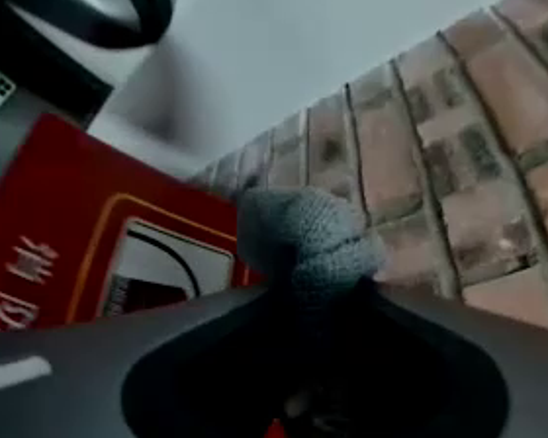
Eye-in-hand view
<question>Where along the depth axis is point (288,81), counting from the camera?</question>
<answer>0.323 meters</answer>
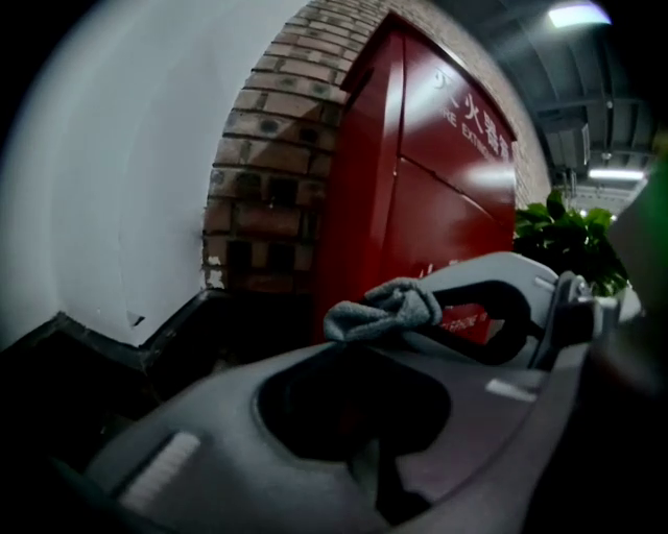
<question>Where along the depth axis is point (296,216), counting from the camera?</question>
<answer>0.274 meters</answer>
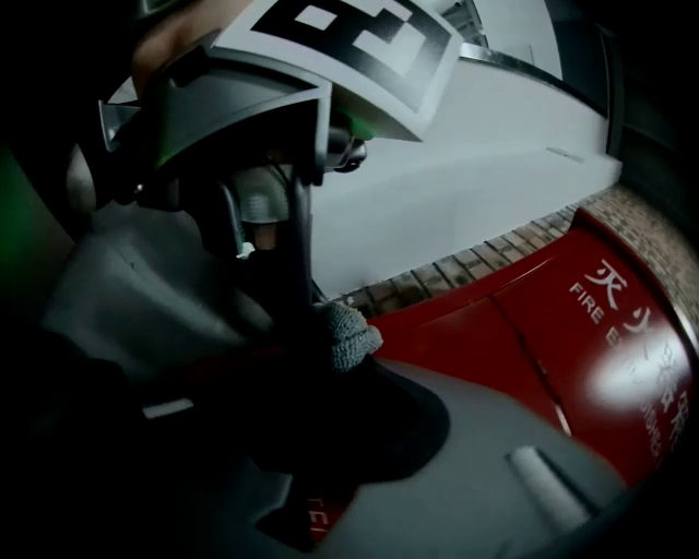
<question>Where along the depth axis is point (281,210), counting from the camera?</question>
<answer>0.069 meters</answer>
